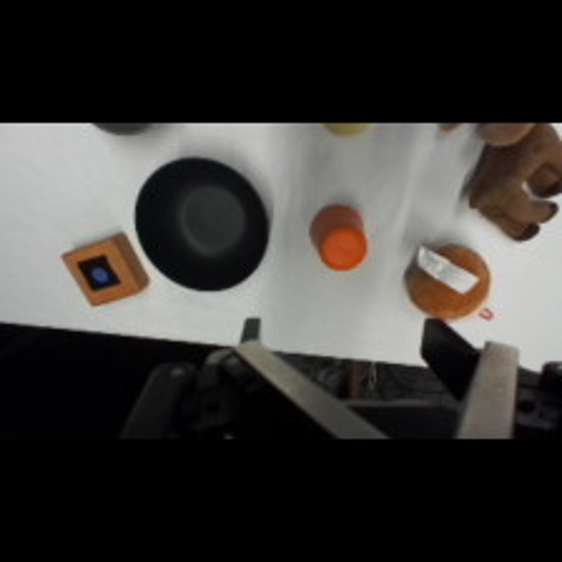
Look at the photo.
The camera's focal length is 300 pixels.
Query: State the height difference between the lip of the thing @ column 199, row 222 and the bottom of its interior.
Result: Roughly 0.057 meters.
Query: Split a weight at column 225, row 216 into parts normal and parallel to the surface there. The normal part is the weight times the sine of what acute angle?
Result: Roughly 88 degrees.
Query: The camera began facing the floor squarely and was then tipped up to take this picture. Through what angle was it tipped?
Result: Roughly 23 degrees.
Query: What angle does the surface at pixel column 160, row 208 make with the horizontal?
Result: Roughly 61 degrees.
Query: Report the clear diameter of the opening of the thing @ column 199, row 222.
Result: Roughly 0.165 meters.
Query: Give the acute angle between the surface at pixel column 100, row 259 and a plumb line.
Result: Roughly 86 degrees.
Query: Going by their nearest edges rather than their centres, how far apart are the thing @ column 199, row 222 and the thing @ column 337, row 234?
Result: Roughly 0.058 meters.
